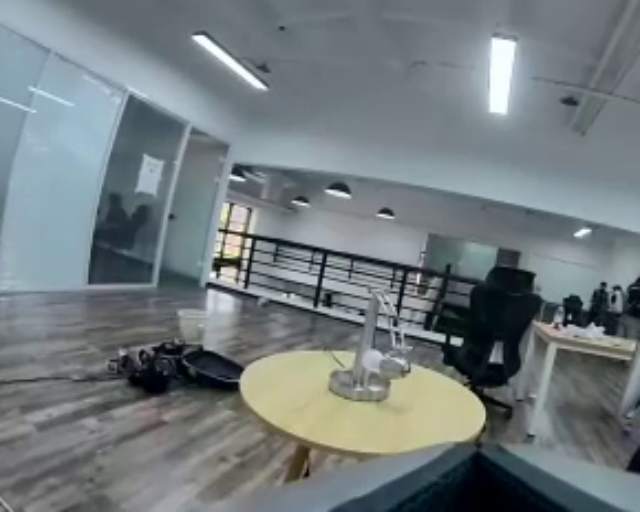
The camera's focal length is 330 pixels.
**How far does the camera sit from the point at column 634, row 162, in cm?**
304.8 cm or so.

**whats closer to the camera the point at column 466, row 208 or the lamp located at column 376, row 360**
The lamp located at column 376, row 360.

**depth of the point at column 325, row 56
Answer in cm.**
I'd estimate 466.3 cm.

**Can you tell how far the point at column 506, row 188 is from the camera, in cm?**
Roughly 393.1 cm from the viewpoint.

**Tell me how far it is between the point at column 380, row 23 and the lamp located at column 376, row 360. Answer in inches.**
They're about 164.4 in apart.

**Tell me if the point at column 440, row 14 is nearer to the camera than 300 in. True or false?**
true

